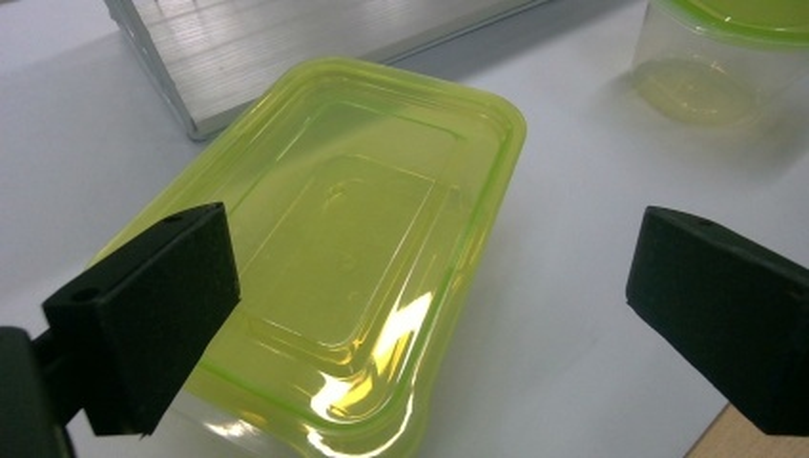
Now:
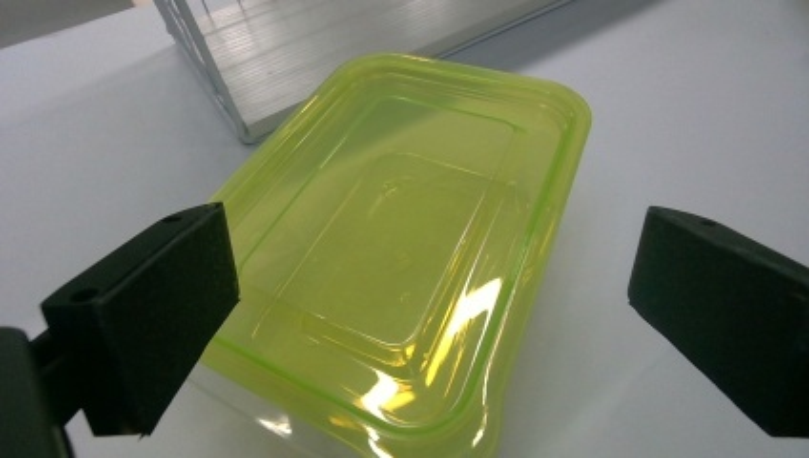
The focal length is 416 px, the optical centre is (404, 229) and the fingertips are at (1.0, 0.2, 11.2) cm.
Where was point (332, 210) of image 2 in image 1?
[282, 212]
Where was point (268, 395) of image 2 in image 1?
[214, 400]
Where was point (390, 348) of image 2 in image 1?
[329, 348]
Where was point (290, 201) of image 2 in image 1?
[240, 200]
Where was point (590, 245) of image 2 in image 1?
[526, 248]
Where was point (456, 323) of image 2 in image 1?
[393, 322]
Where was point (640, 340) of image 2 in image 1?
[568, 338]
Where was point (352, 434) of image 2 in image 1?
[291, 433]
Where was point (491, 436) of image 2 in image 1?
[416, 429]
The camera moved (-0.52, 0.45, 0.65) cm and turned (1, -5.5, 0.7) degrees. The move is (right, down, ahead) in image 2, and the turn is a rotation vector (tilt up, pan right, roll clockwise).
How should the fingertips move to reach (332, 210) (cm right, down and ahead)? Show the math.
Same point in image 1: (282, 212)
Lens distortion: small, but the parallax is too slight for a reliable depth
Depth by eye ≈ 19.2 cm
Right of the camera = (x - centre x) * depth / focal length = (332 - 404) * 19.2 / 416 = -3.3 cm
Down from the camera = (y - centre y) * depth / focal length = (210 - 229) * 19.2 / 416 = -0.9 cm
From the fingertips = (right, down, depth) - fingertips = (-3.3, -0.9, 19.2) - (1.0, 0.2, 11.2) = (-4.3, -1.1, 8.0) cm
Between the fingers? no
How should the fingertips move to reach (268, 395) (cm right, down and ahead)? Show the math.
Same point in image 1: (214, 400)
Lens distortion: small
Corrected for the turn = (214, 400) rotated by (-1, 5.5, -0.7) degrees = (261, 404)
Parallax in y = 404 - 395 = 9 px, too small to triangulate
Depth by eye ≈ 14.0 cm
Right of the camera = (x - centre x) * depth / focal length = (268 - 404) * 14.0 / 416 = -4.6 cm
Down from the camera = (y - centre y) * depth / focal length = (395 - 229) * 14.0 / 416 = 5.6 cm
From the fingertips = (right, down, depth) - fingertips = (-4.6, 5.6, 14.0) - (1.0, 0.2, 11.2) = (-5.6, 5.4, 2.8) cm
Between the fingers? no
